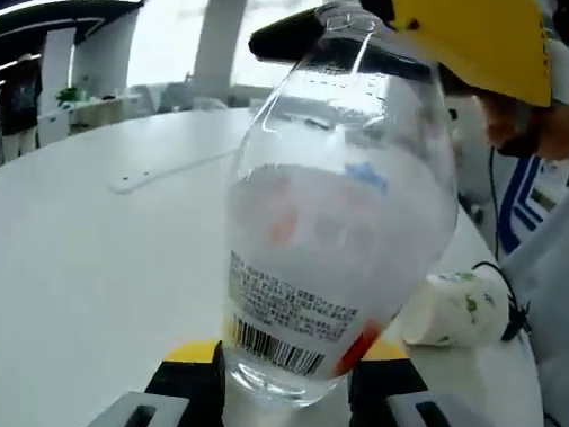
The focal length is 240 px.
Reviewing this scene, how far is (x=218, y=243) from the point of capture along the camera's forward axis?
8.57 inches

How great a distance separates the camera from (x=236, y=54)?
2.392 metres

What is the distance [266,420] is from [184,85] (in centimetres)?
279.9

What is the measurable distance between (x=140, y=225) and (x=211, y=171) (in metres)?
0.178

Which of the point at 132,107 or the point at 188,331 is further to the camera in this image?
the point at 132,107

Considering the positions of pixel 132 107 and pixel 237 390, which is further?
pixel 132 107

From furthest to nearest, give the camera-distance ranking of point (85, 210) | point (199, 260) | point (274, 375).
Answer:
1. point (85, 210)
2. point (199, 260)
3. point (274, 375)

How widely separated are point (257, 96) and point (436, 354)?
285.1 cm

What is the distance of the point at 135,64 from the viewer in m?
2.919

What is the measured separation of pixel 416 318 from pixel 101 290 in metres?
0.239

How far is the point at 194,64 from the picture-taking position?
102.22 inches

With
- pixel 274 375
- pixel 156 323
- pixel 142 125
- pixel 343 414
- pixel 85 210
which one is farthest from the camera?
pixel 142 125

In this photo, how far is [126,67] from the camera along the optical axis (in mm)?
2978

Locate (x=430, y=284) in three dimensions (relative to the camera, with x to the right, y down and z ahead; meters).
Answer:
(0.102, 0.046, 0.137)

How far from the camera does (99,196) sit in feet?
0.818

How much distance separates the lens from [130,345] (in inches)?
4.31

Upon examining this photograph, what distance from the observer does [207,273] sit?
18.2cm

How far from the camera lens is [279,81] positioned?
2412 mm

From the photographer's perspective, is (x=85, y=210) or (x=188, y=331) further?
(x=85, y=210)

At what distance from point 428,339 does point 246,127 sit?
0.793m

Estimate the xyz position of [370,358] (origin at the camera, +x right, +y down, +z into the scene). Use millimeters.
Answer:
(35, 57, 79)

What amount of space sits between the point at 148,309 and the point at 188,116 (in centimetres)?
92.2

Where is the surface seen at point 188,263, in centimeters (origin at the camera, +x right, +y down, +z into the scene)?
(-8.1, 4.1, 18.7)
